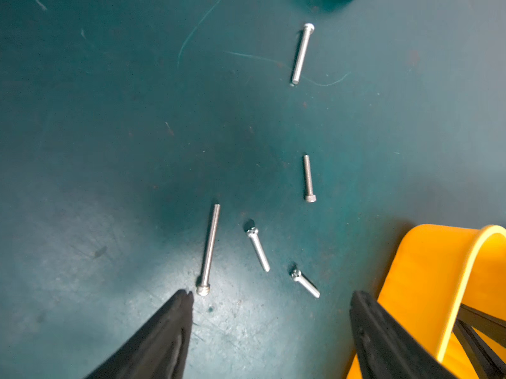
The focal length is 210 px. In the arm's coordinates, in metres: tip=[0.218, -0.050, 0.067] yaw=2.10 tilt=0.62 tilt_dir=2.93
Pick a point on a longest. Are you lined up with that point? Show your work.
Longest: pixel (208, 249)
Where the gripper would land, going straight down: (237, 259)
Error right in the picture ≈ -0.019 m
Error up in the picture ≈ 0.010 m
Picture right, in the arm's axes = (cos(yaw), sin(yaw)) = (cos(2.10), sin(2.10)) = (-0.505, 0.863)
Picture up, in the arm's axes = (-sin(yaw), cos(yaw)) = (-0.863, -0.505)
Move = error right * picture right + error up * picture up = -0.019 * (-0.505, 0.863) + 0.010 * (-0.863, -0.505) = (0.001, -0.021) m
New position = tip + move = (0.218, -0.050) + (0.001, -0.021) = (0.219, -0.071) m
Distance to move = sqrt(0.001^2 + (-0.021)^2) = 0.021 m
Lined up (within 0.02 m)? 0.021 >= 0.02, so no
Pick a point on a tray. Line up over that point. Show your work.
Tray: pixel (432, 263)
Where the gripper would land, going straight down: (237, 259)
Error right in the picture ≈ 0.158 m
Error up in the picture ≈ -0.016 m
Picture right, in the arm's axes = (cos(yaw), sin(yaw)) = (cos(2.10), sin(2.10)) = (-0.505, 0.863)
Picture up, in the arm's axes = (-sin(yaw), cos(yaw)) = (-0.863, -0.505)
Move = error right * picture right + error up * picture up = 0.158 * (-0.505, 0.863) + (-0.016) * (-0.863, -0.505) = (-0.066, 0.144) m
New position = tip + move = (0.218, -0.050) + (-0.066, 0.144) = (0.152, 0.094) m
Distance to move = sqrt((-0.066)^2 + 0.144^2) = 0.158 m
Lined up to begin with (within 0.02 m)? 0.158 >= 0.02, so no
